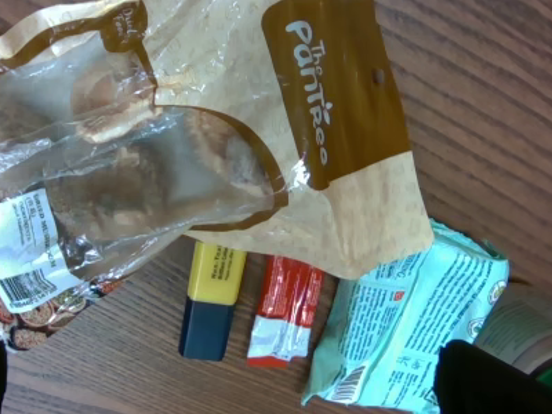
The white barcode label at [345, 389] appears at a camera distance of 23.4 centimeters.
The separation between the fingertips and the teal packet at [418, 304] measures 15.0 centimeters.
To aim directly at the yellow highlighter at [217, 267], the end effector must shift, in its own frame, down.
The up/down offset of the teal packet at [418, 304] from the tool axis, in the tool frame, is 6.3 centimeters down.
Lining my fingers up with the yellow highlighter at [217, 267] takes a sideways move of 0.4 centimeters to the left.
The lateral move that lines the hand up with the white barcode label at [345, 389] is 6.4 centimeters to the right.
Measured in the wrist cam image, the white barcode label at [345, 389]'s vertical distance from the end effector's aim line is 11.9 centimeters down.
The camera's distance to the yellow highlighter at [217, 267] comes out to 21.3 centimeters.
